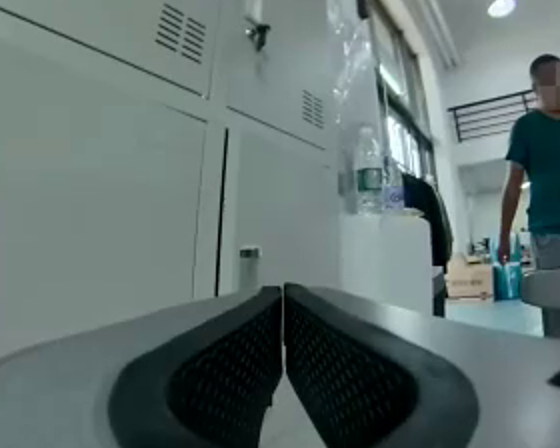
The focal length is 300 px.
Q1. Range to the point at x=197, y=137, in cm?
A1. 32.4 cm

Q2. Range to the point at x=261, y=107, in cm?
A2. 41.1 cm

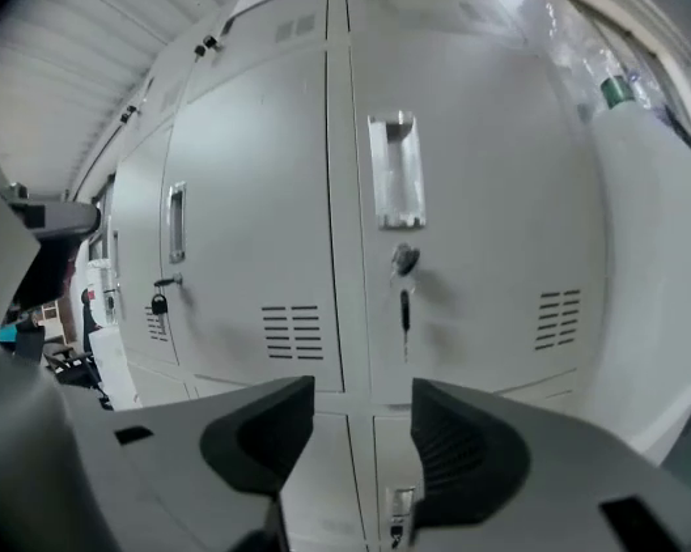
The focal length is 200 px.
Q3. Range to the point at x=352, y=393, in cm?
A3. 19.4 cm

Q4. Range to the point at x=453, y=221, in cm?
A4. 15.3 cm

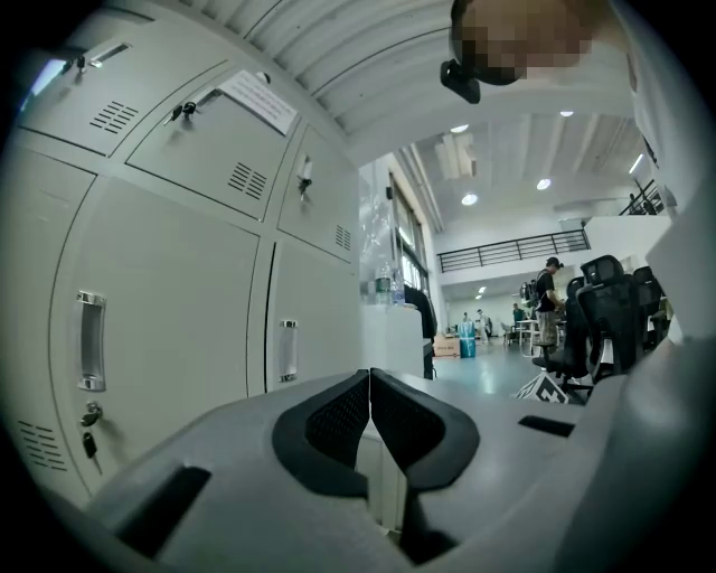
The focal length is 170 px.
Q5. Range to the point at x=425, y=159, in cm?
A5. 354.2 cm

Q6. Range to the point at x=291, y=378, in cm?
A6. 27.4 cm

